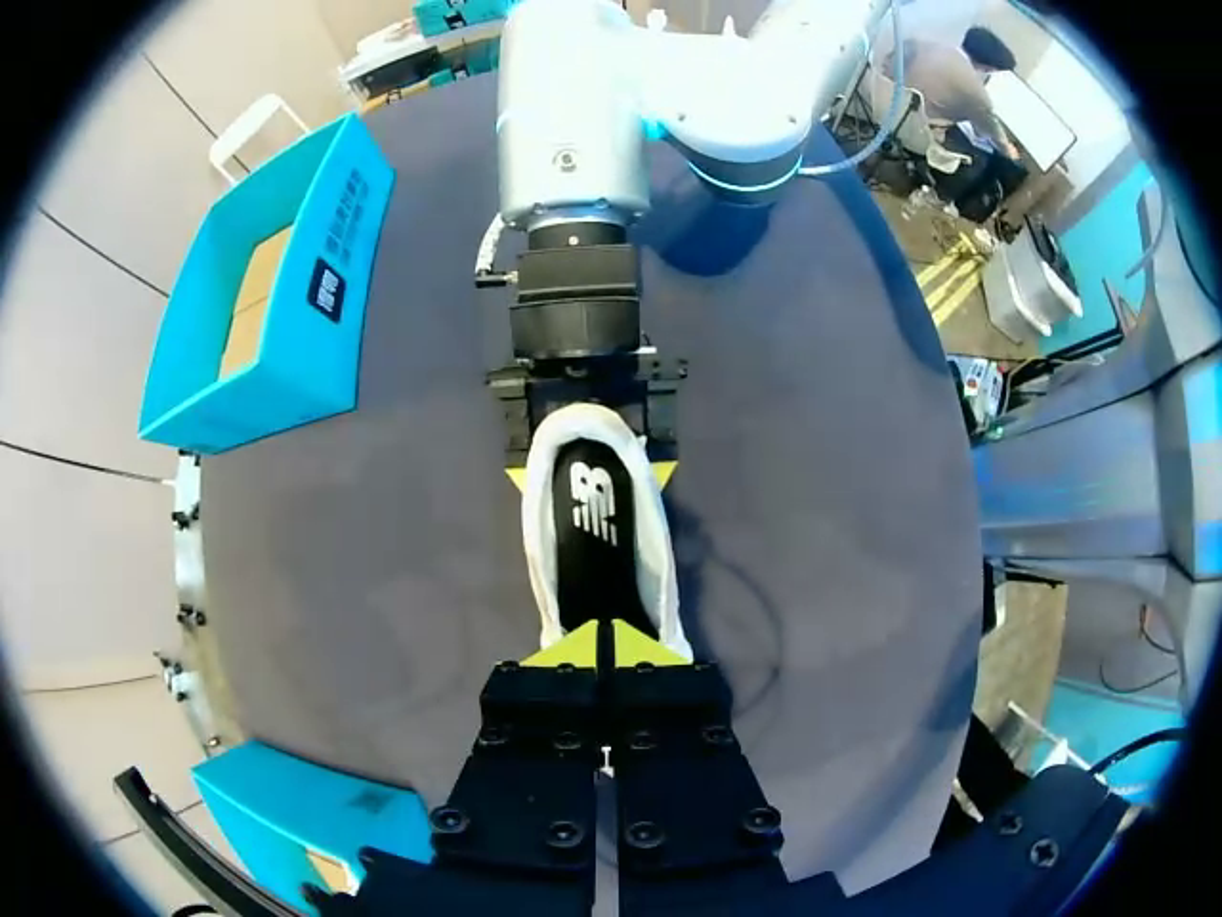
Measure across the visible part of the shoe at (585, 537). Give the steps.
Real span ≈ 8.8 cm
Endpoints: (526, 548), (667, 524)
Apparent span = √((667 − 526)² + (548 − 524)²) = 143 px
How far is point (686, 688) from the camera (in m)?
0.08
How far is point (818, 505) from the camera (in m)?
0.32
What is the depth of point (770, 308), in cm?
34.4
